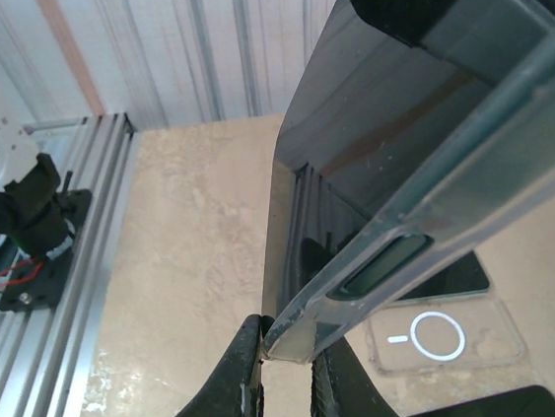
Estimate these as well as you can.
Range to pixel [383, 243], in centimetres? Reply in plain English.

About 6.0 cm.

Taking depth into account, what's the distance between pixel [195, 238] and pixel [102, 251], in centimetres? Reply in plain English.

I'd say 12.7 cm.

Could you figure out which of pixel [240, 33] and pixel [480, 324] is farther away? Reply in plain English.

It would be pixel [240, 33].

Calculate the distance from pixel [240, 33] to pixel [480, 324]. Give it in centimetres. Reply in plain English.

Around 57.5 cm.

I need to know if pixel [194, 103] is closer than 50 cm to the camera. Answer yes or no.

No.

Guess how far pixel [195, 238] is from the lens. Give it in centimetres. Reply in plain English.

It's roughly 52.8 cm from the lens.

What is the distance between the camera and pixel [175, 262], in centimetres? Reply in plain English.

50.3 cm, roughly.

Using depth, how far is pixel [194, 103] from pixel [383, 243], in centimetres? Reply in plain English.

About 75.1 cm, straight-line.

